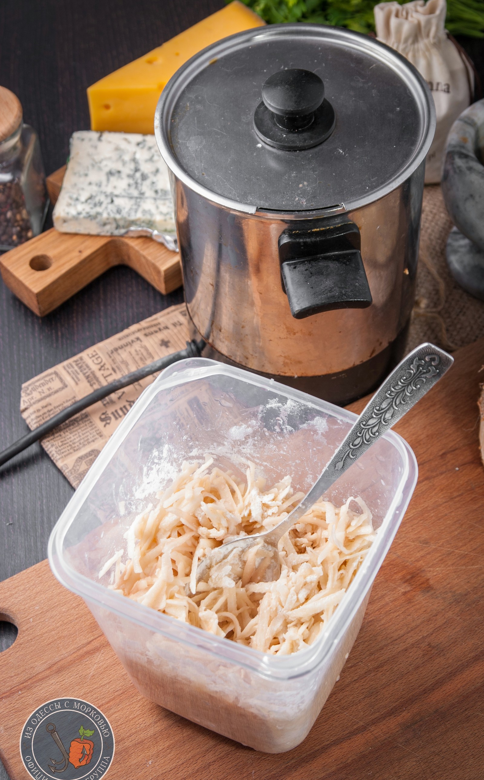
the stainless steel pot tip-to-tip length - 0.177 m
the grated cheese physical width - 0.107 m
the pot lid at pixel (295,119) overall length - 0.134 m
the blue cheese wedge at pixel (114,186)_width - 0.068 m
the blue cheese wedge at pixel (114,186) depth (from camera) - 0.706 m
